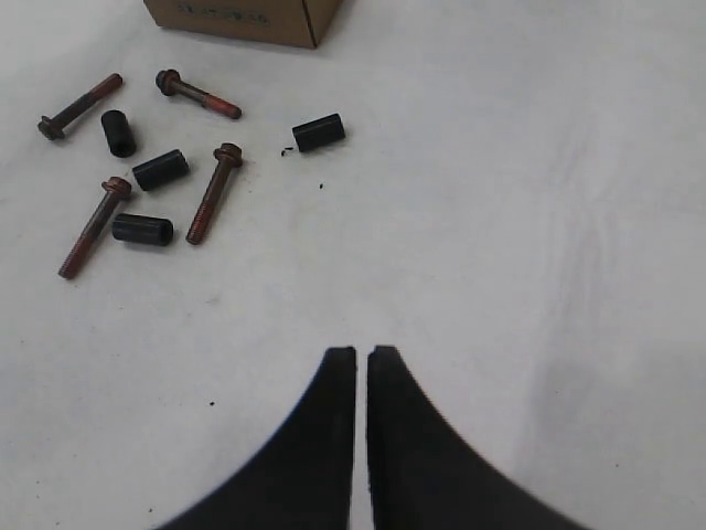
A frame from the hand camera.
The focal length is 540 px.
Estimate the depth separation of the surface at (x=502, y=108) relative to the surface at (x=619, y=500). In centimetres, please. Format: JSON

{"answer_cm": 12.6}

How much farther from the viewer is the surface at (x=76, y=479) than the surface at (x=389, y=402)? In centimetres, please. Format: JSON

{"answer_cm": 19.7}

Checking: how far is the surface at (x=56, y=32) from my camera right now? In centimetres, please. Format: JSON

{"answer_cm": 48.8}

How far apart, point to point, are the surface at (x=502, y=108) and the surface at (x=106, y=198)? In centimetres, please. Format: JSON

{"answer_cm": 28.0}

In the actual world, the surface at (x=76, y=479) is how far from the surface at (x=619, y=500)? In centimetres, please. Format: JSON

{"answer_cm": 27.4}

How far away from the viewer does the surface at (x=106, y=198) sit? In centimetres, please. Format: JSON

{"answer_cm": 36.8}

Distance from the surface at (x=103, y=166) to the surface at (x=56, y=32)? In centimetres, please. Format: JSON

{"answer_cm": 18.1}

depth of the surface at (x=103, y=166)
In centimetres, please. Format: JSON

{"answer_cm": 39.9}

